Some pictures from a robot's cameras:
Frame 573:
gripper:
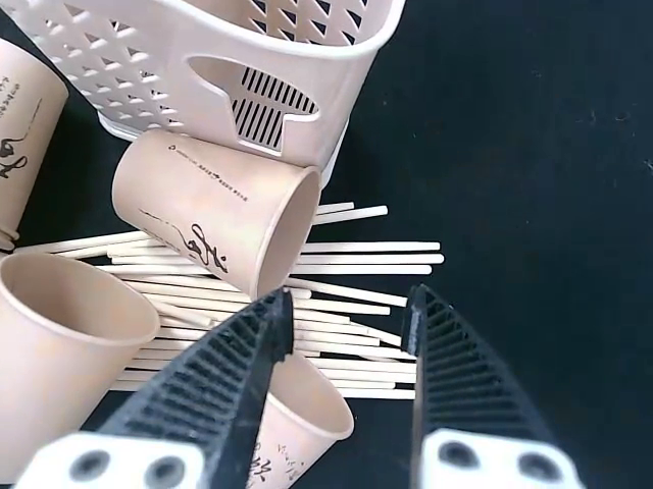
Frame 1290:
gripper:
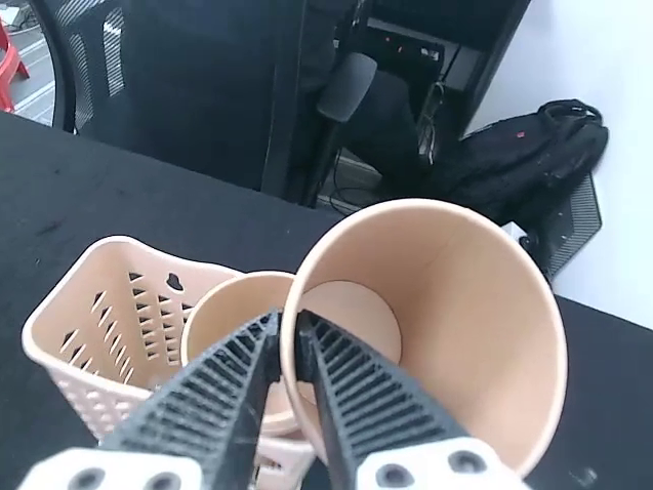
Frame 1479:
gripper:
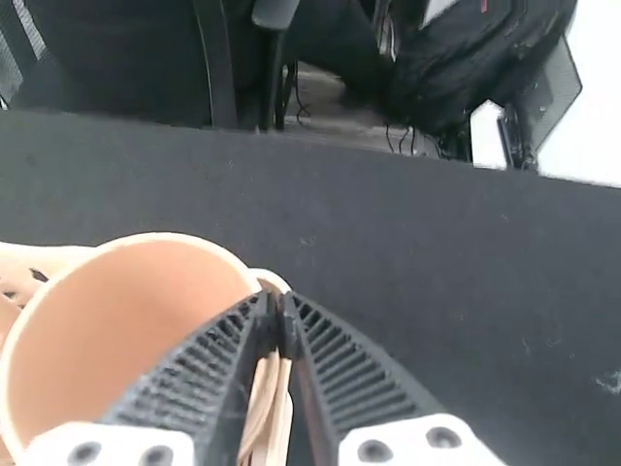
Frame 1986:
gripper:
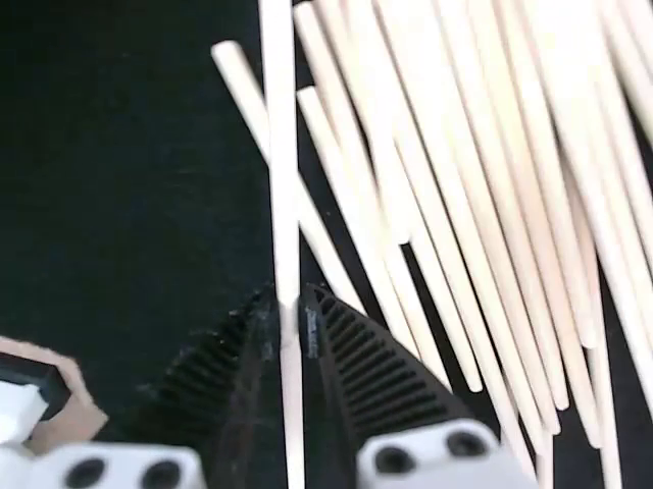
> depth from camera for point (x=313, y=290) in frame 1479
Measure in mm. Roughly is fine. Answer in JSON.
{"value_mm": 315}
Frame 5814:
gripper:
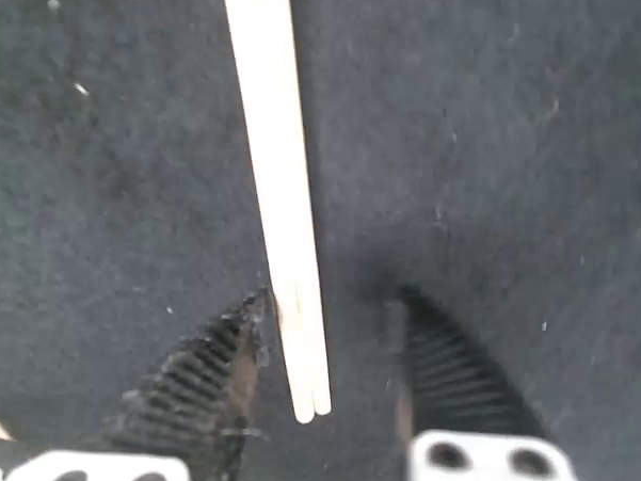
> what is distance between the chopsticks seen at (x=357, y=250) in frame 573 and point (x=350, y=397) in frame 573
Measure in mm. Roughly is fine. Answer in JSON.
{"value_mm": 86}
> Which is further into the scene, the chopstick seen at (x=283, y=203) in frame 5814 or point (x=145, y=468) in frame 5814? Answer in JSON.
{"value": "chopstick seen at (x=283, y=203) in frame 5814"}
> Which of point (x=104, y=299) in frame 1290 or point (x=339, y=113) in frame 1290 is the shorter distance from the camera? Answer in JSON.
{"value": "point (x=104, y=299) in frame 1290"}
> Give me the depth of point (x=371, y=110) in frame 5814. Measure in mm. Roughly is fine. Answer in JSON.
{"value_mm": 106}
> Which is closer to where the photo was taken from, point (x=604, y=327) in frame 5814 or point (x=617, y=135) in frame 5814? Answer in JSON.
{"value": "point (x=617, y=135) in frame 5814"}
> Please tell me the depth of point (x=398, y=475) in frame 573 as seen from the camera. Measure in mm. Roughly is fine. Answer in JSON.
{"value_mm": 268}
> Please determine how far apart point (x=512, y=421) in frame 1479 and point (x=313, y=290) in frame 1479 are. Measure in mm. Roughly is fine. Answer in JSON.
{"value_mm": 150}
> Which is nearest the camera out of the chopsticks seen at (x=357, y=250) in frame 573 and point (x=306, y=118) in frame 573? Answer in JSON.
{"value": "point (x=306, y=118) in frame 573"}
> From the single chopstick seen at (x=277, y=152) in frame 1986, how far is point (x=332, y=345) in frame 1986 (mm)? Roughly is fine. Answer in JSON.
{"value_mm": 50}
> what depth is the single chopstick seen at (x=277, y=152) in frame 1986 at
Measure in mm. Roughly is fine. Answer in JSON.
{"value_mm": 118}
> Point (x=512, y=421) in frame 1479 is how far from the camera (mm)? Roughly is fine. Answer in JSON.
{"value_mm": 275}
